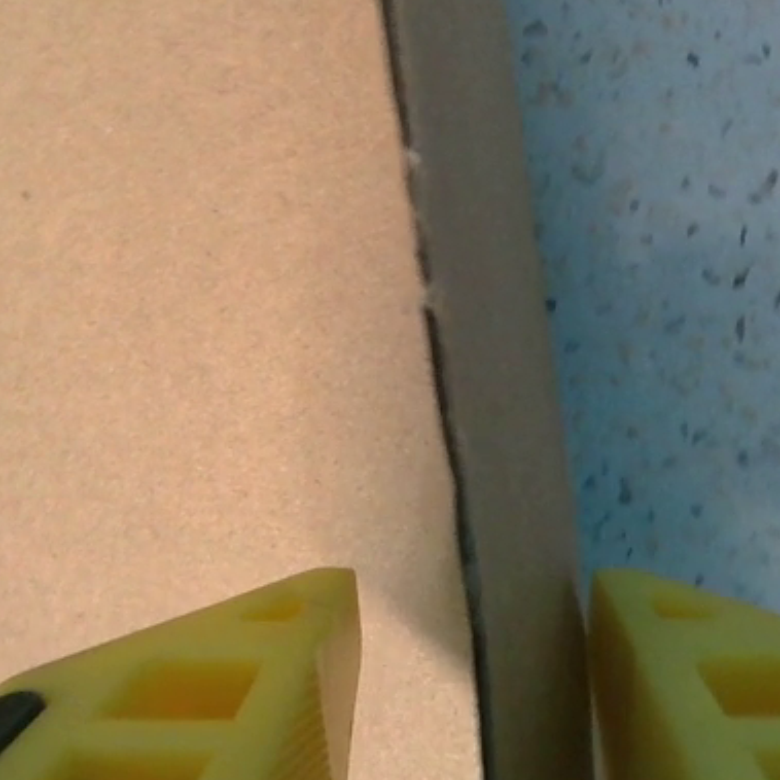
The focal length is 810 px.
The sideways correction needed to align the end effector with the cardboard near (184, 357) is 51 millimeters to the left.
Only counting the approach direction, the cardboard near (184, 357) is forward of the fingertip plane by 57 millimeters.
